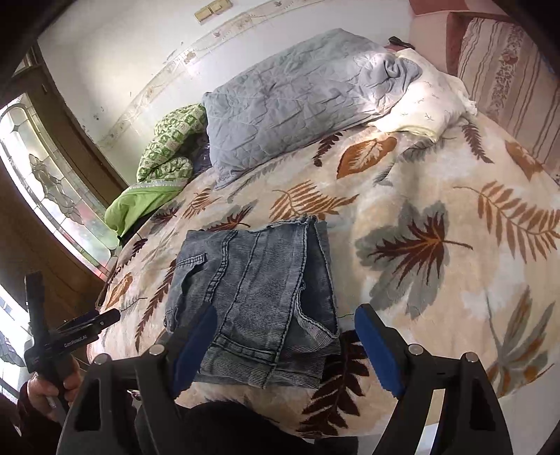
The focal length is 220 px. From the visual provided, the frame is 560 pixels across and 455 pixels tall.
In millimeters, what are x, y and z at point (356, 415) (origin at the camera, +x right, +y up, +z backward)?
(66, -154, -143)

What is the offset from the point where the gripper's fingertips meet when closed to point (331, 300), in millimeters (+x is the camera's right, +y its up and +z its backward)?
(45, -15, -68)

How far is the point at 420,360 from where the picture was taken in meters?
0.062

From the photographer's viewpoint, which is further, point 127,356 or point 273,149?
point 273,149

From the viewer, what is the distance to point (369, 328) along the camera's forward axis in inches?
3.57

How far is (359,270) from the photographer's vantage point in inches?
8.77

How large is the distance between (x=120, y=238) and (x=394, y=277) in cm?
92.5

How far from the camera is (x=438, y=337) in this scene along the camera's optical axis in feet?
0.475

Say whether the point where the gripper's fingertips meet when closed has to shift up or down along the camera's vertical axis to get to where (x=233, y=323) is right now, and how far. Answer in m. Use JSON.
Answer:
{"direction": "down", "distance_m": 0.040}

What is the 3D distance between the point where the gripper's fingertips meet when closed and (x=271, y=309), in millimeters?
76

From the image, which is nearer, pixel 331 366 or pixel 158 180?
pixel 331 366

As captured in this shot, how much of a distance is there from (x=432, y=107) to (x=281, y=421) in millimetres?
578

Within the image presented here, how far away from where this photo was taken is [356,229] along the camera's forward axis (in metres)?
0.255

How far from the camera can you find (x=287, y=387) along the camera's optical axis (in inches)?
7.33

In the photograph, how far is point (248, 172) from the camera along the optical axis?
59.7 cm

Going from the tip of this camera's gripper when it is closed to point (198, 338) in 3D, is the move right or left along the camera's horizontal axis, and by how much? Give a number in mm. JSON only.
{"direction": "left", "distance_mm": 40}

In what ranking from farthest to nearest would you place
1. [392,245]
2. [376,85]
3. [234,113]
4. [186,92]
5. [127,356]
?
1. [186,92]
2. [234,113]
3. [376,85]
4. [127,356]
5. [392,245]

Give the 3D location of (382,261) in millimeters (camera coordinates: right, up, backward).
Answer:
(108, -16, -217)

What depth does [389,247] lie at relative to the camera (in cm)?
22.2

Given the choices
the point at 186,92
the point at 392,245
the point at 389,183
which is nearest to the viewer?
the point at 392,245

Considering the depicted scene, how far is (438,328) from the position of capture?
0.491 feet

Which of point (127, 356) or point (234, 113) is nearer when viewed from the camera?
point (127, 356)

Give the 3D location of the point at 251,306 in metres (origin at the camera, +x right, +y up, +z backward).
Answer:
(-0.032, -0.059, -0.207)

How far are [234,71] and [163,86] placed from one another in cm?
38.9

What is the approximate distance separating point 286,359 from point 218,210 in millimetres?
422

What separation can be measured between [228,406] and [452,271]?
0.961 ft

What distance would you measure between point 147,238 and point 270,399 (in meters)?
0.697
